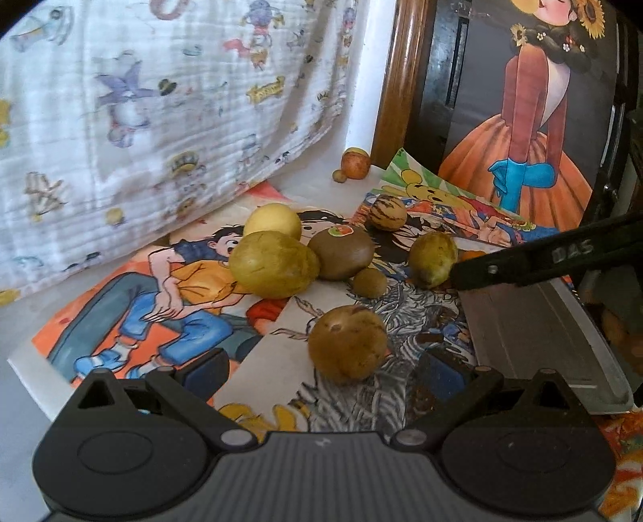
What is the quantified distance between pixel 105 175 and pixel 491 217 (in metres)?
0.54

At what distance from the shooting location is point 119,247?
20.1 centimetres

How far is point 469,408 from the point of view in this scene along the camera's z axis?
2.67 inches

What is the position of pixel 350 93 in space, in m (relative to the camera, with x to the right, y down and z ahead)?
(0.062, -0.433, 0.602)

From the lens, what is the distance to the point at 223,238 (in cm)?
31.1

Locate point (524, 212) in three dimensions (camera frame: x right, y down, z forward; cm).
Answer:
(68.5, -22.5, 83.3)

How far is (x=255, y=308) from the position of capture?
22.9cm

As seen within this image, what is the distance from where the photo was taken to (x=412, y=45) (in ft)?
1.67

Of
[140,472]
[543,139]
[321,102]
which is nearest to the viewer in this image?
[140,472]

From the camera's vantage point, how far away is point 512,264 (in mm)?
129

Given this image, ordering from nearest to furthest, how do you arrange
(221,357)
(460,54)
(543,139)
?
(221,357), (460,54), (543,139)

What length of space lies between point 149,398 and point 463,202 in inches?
26.70

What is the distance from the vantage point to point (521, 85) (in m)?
0.62

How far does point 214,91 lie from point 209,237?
0.15 metres

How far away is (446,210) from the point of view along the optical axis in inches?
18.86

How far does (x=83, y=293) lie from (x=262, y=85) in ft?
0.90

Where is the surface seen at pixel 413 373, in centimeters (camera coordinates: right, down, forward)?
(6.1, 6.4, 18.8)

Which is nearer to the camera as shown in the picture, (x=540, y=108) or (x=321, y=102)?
(x=321, y=102)

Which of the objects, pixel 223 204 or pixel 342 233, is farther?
pixel 223 204

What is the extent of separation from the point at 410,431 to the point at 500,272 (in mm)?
117

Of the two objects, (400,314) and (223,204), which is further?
(223,204)

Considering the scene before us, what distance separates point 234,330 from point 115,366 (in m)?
0.09

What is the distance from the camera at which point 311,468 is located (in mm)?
49
